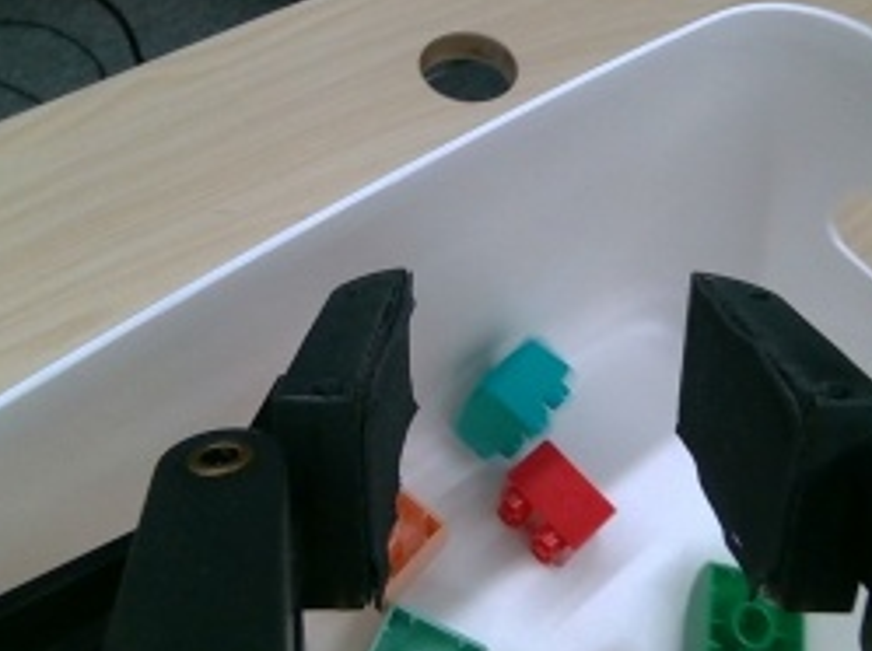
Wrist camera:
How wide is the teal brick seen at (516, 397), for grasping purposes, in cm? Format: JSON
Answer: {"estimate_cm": 2.6}
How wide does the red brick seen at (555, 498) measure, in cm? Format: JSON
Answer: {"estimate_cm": 3.2}
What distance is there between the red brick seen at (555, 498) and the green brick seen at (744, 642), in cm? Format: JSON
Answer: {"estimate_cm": 7.0}
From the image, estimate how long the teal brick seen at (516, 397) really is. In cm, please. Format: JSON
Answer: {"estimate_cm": 4.3}
